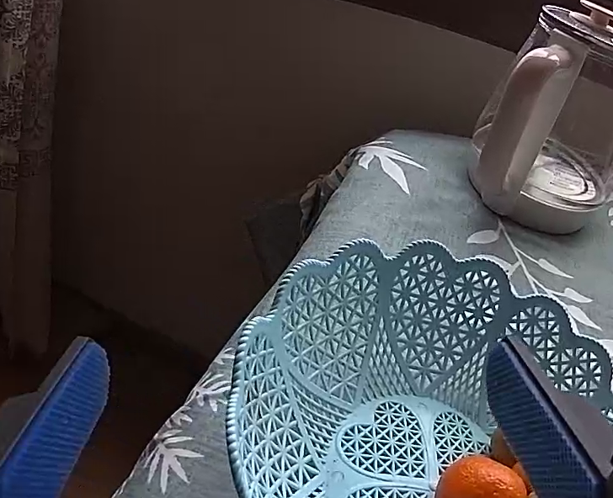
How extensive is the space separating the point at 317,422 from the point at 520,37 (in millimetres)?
561

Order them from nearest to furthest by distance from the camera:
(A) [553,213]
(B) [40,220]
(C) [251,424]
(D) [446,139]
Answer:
(C) [251,424] < (A) [553,213] < (D) [446,139] < (B) [40,220]

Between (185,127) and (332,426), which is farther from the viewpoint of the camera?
(185,127)

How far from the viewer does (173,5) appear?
2.307ft

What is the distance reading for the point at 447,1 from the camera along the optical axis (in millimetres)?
586

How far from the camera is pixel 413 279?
0.853 ft

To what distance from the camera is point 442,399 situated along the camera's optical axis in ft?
0.855

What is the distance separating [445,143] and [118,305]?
79.8cm

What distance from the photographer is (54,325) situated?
1.048 meters

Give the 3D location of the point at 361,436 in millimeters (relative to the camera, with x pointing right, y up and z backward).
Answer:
(25, -86, -227)

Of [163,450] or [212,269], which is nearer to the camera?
[163,450]

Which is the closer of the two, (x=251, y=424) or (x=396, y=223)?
(x=251, y=424)

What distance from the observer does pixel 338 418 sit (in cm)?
23.1

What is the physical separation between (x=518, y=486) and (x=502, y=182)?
281mm

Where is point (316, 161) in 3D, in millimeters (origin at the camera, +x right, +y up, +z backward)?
(14, 129, -754)

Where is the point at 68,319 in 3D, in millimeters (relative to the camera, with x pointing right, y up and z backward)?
(-533, -166, -1078)

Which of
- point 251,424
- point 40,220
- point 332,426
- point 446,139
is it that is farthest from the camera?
point 40,220

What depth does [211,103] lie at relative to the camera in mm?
762

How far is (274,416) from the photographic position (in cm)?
19.5

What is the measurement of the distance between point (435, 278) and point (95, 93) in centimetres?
76.0

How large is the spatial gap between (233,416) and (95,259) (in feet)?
3.157

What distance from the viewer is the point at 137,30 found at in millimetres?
740

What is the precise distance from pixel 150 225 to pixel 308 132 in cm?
36.6
